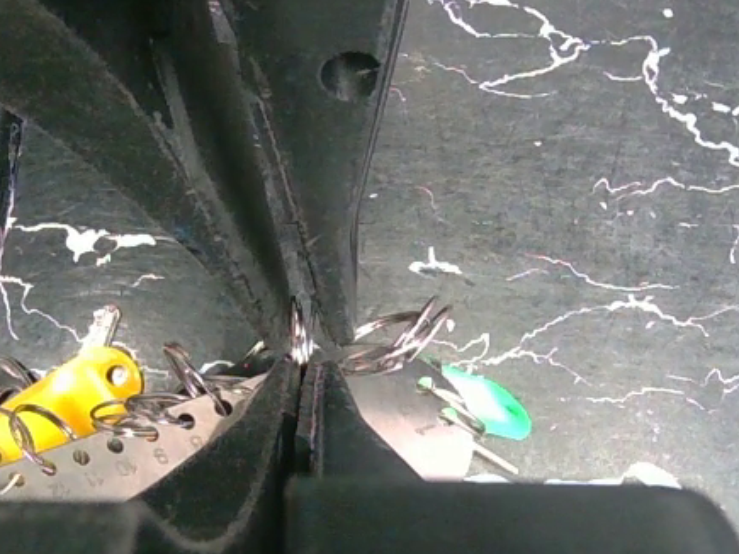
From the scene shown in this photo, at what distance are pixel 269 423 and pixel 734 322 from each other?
192 mm

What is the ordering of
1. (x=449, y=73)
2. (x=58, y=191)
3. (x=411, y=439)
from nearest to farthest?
(x=411, y=439) → (x=58, y=191) → (x=449, y=73)

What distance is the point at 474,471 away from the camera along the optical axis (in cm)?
22.1

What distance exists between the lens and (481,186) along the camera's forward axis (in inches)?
9.43

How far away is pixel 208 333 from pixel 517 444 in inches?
3.92

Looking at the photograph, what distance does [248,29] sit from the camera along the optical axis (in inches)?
3.17

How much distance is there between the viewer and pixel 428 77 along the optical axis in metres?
0.244

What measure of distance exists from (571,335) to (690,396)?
4.3 cm

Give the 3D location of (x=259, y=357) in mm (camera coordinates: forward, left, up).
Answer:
(217, 33, -24)

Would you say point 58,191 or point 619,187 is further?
point 619,187

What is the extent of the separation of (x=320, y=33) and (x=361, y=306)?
14.8 cm

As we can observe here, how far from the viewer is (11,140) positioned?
224 millimetres

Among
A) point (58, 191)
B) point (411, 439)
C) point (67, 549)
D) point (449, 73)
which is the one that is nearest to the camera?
point (67, 549)

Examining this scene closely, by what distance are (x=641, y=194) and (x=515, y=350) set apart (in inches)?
2.70

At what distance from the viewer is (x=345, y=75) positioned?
0.094 m

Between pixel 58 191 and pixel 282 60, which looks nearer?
pixel 282 60

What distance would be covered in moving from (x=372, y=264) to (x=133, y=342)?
0.250 ft

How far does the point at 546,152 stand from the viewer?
0.802 ft

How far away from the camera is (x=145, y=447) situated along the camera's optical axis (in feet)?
0.559

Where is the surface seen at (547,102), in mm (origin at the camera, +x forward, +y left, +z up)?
(248, -59, 58)

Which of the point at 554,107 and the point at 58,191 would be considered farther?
the point at 554,107

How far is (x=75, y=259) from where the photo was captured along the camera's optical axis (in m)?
0.219

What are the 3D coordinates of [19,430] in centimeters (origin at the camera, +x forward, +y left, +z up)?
(17.4, 8.5, -3.7)
